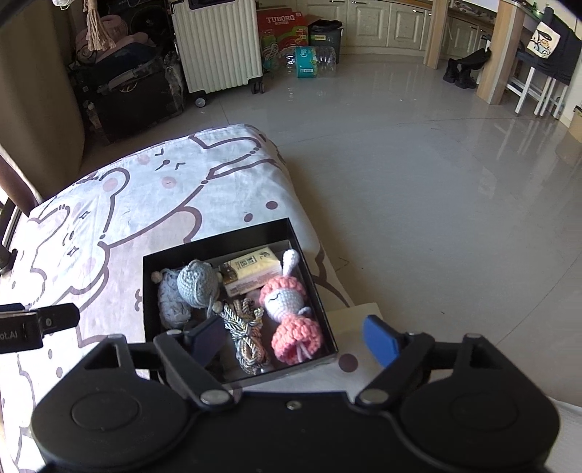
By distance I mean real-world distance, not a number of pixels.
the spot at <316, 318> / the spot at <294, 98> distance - 42 inches.
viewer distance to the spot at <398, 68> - 53 inches.
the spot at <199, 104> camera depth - 41 inches.
